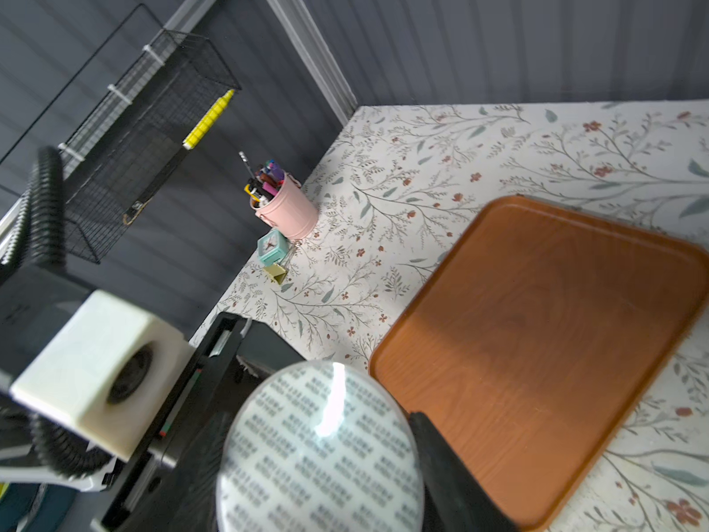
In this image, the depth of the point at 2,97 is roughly 0.39 m.
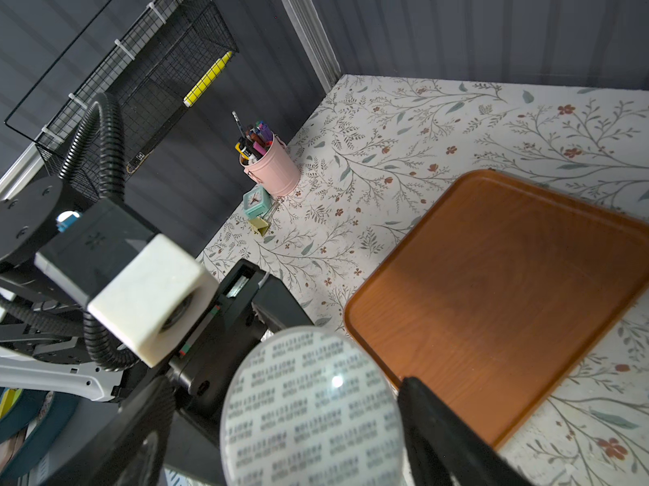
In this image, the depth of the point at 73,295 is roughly 0.07 m.
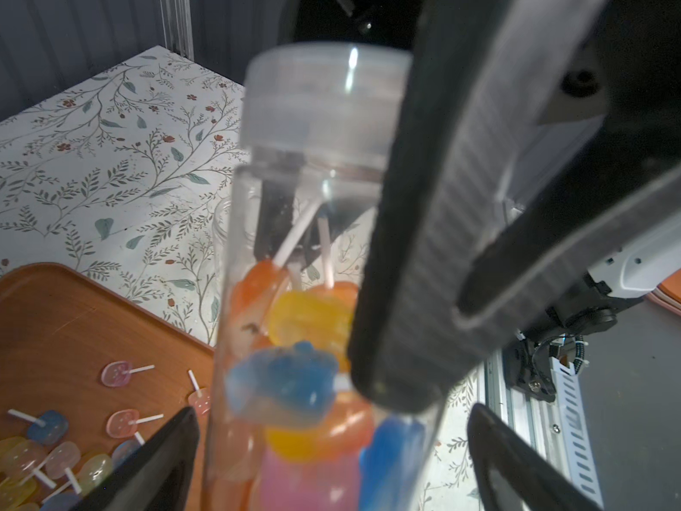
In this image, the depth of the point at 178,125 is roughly 0.46 m.
